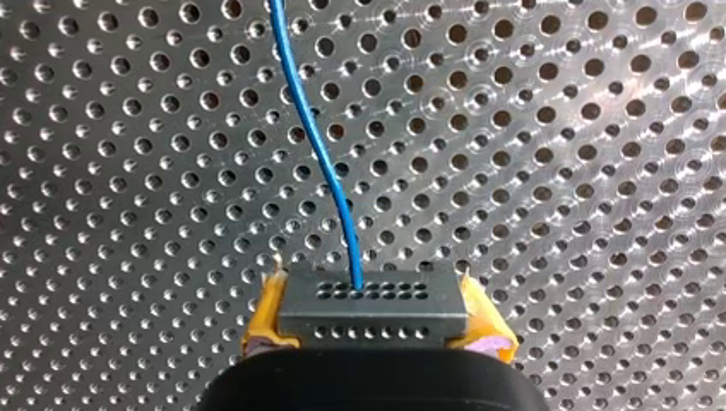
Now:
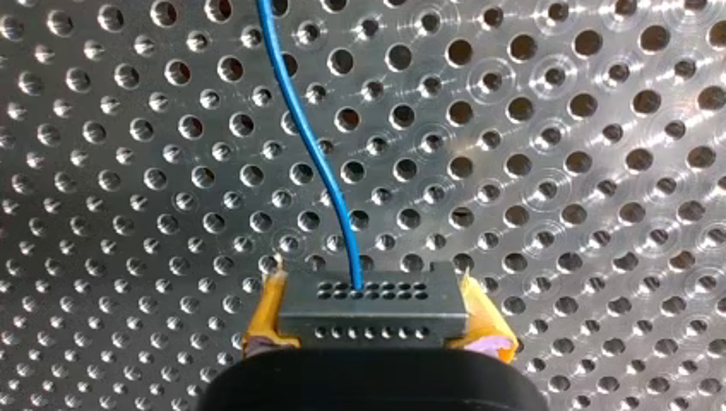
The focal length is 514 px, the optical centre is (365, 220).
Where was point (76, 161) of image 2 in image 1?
[93, 168]
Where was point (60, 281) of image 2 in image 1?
[77, 265]
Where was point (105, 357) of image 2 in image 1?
[113, 327]
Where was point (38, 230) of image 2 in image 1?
[59, 224]
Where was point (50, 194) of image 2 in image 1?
[71, 195]
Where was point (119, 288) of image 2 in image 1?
[125, 269]
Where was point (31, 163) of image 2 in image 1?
[56, 171]
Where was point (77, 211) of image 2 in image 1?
[93, 208]
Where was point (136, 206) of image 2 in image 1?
[141, 202]
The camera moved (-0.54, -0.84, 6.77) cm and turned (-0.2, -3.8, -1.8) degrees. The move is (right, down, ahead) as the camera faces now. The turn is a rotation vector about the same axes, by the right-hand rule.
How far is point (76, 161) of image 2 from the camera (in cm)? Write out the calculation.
Match in image 1: (93, 168)
Lens distortion: small
Corrected for the turn = (93, 168) rotated by (0.2, 3.8, 1.8) degrees = (137, 160)
Shift in x = 137 - 76 = 61 px
Pixels from centre = 137 - 365 = -228 px
Depth = (focal length * move right - pixels from centre * move ahead) / shift = (514 * (-0.54) - (-228) * 6.77) / 61 = (-277.56 - (-1543.56)) / 61 = 1266 / 61 = 20.8 cm
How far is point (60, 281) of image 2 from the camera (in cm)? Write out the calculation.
Match in image 1: (77, 265)
Lens distortion: small
Corrected for the turn = (77, 265) rotated by (0.2, 3.8, 1.8) degrees = (119, 253)
Shift in x = 119 - 60 = 59 px
Pixels from centre = 119 - 365 = -246 px
Depth = (focal length * move right - pixels from centre * move ahead) / shift = (514 * (-0.54) - (-246) * 6.77) / 59 = (-277.56 - (-1665.42)) / 59 = 1387.86 / 59 = 23.5 cm
